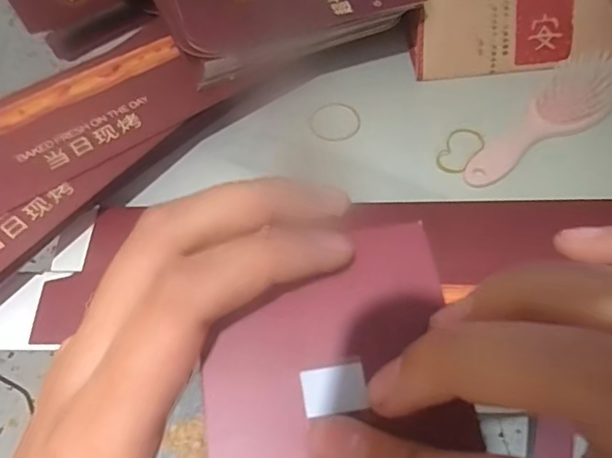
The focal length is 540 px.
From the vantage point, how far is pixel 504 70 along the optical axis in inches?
19.77

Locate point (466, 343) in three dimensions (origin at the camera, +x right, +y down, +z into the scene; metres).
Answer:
(0.029, 0.021, 0.099)

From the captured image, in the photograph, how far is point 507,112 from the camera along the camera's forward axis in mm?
475

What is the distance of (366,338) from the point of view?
125mm

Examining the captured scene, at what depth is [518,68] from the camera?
1.642ft

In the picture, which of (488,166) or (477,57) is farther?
(477,57)

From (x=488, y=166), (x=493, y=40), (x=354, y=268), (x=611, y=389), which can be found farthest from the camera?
(x=493, y=40)

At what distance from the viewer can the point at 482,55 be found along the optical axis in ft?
1.637

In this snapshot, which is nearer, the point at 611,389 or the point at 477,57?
the point at 611,389

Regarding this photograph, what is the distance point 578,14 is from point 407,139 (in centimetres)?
21.6

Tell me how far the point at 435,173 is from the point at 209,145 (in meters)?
0.195

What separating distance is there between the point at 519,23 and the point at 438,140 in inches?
5.41

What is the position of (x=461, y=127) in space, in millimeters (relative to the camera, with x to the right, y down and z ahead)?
(136, -89, 472)

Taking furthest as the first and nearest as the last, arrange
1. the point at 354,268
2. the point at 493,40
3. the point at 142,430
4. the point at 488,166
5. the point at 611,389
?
1. the point at 493,40
2. the point at 488,166
3. the point at 354,268
4. the point at 142,430
5. the point at 611,389

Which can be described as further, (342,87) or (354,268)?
(342,87)

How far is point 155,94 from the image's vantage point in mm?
462

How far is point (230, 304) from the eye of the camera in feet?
0.377

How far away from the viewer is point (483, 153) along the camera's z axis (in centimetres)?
45.4

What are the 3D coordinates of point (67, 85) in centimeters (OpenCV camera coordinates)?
(-20.5, -12.4, 46.5)

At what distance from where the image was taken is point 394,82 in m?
0.512

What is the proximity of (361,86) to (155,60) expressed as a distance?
19.0cm

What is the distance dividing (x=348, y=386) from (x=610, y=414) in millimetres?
51

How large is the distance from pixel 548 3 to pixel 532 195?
0.630 feet
